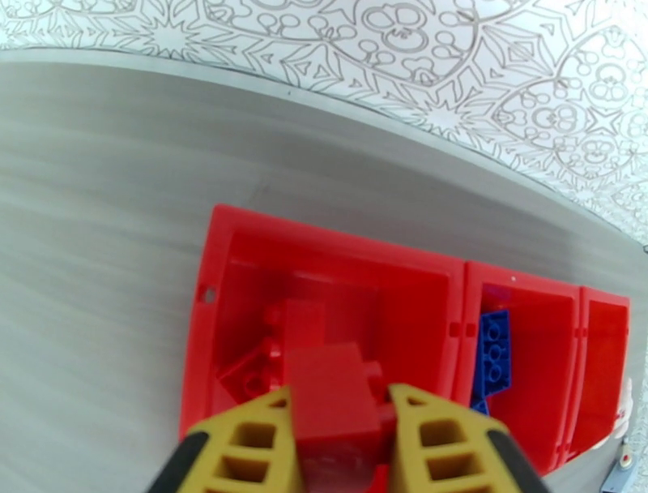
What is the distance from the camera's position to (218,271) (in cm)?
11.9

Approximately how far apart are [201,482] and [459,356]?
0.134 m

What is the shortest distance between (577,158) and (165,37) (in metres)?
0.404

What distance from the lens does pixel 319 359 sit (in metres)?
0.083

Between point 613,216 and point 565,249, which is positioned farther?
point 613,216

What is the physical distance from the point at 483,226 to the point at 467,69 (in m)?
0.133

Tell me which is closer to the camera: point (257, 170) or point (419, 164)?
point (257, 170)

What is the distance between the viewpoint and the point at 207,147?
209 mm

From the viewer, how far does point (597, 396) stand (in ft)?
0.742

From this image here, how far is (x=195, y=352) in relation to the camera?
0.110m

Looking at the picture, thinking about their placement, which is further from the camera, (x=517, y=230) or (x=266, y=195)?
(x=517, y=230)

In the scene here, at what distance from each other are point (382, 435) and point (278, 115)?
0.218 m

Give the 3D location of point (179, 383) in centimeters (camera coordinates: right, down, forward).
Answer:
(-9.6, 8.9, 17.1)

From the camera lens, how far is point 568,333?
0.617 feet

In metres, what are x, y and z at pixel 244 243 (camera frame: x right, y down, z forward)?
(-0.040, 0.003, 0.139)

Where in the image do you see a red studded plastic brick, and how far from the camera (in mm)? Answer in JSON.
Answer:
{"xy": [328, 379], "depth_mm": 76}

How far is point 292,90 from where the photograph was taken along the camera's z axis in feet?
0.834

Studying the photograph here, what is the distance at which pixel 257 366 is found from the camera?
168mm
